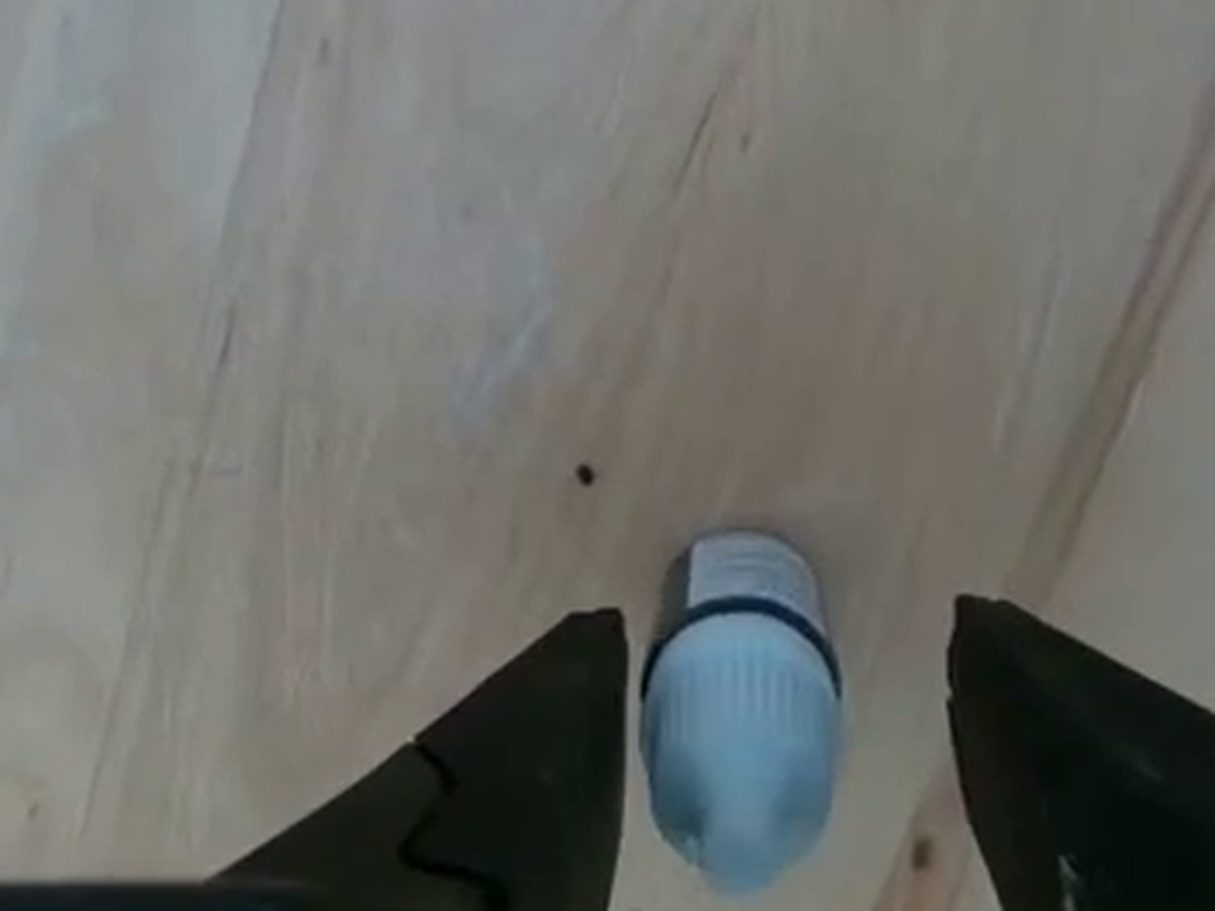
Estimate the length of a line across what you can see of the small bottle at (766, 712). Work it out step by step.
Actual size ≈ 1.7 cm
Endpoints: (643, 712), (840, 712)
Size in pixels = 840 - 643 = 197 px
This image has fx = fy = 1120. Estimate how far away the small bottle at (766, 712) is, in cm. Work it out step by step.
Distance from the camera = focal length * actual size / size in pixels = 1120 * 1.7 / 197 = 9.7 cm
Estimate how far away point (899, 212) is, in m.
0.114
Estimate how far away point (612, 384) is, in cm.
11.8
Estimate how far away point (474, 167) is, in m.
0.115
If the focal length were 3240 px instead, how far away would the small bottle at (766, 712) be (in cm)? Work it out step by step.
Distance from the camera = focal length * actual size / size in pixels = 3240 * 1.7 / 197 = 28.0 cm
